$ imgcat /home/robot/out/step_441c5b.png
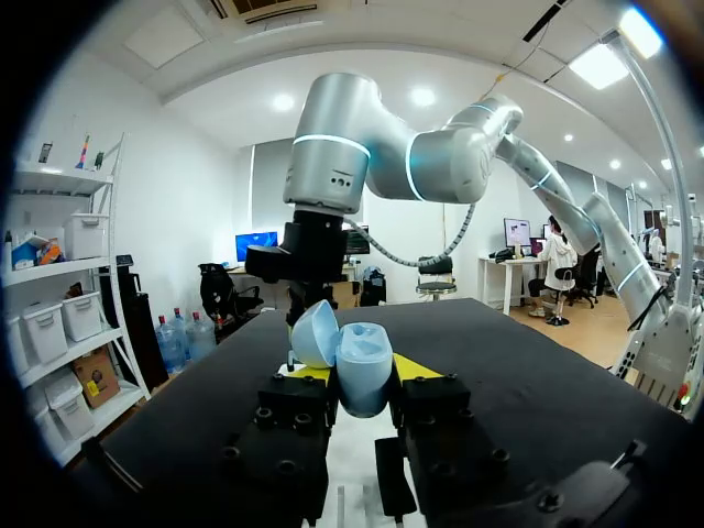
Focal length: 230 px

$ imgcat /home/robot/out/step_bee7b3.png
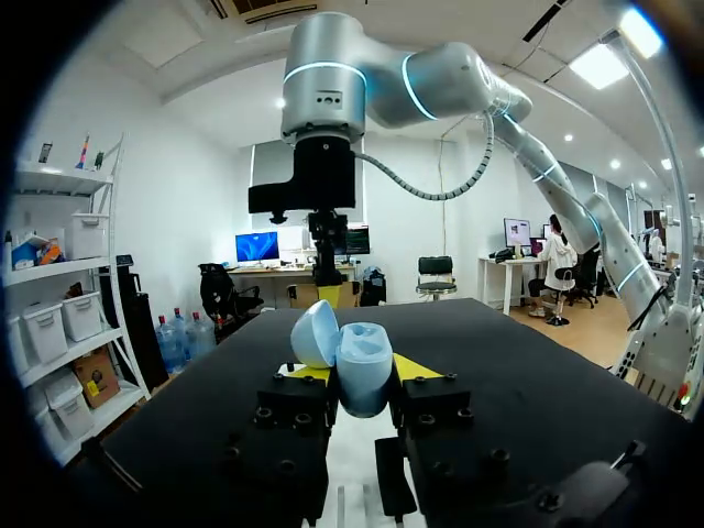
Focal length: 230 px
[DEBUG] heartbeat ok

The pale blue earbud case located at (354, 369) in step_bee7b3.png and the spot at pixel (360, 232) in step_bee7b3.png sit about 97.0 inches from each other.
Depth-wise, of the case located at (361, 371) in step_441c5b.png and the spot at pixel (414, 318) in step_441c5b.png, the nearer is the case located at (361, 371) in step_441c5b.png.
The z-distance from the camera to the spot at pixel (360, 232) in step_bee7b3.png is 99.0 inches.
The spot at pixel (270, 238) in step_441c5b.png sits 100.2 inches from the camera.
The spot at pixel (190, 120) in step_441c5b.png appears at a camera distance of 63.5 inches.
